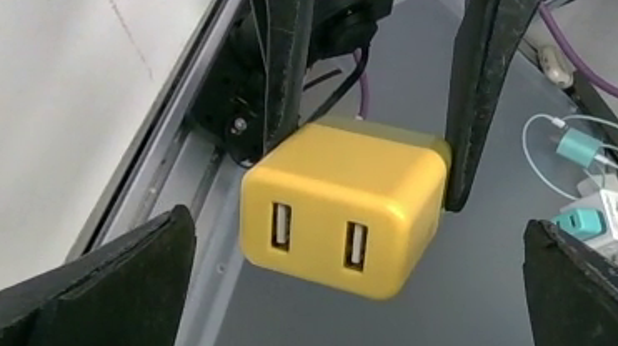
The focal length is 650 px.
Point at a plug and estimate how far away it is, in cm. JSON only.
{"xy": [343, 202], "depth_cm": 14.1}
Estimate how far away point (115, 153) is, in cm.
42.0
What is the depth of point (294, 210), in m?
0.145
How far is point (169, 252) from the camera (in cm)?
13.2
